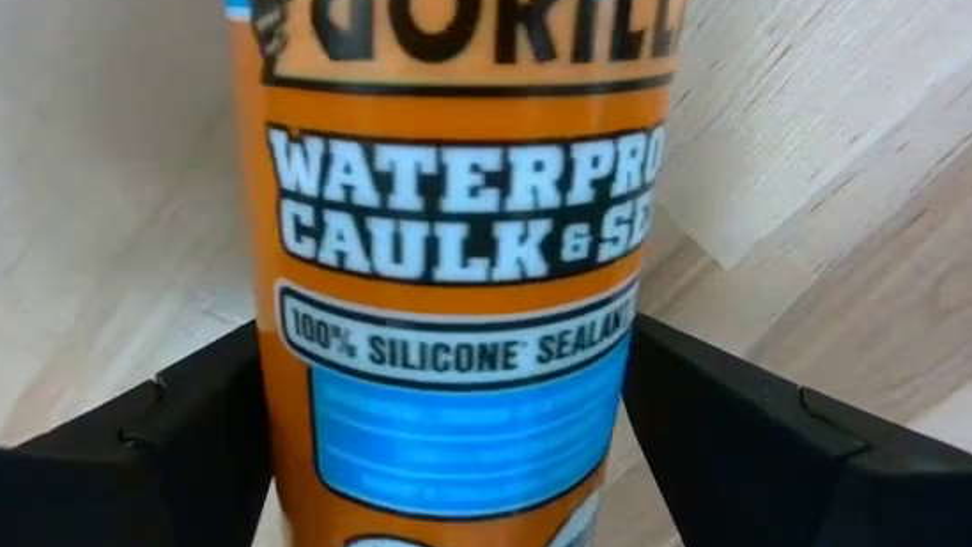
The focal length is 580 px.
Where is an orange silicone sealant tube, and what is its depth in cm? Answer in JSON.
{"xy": [455, 43], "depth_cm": 5.1}
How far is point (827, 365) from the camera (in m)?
0.096
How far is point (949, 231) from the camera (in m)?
0.085
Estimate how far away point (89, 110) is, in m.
0.076
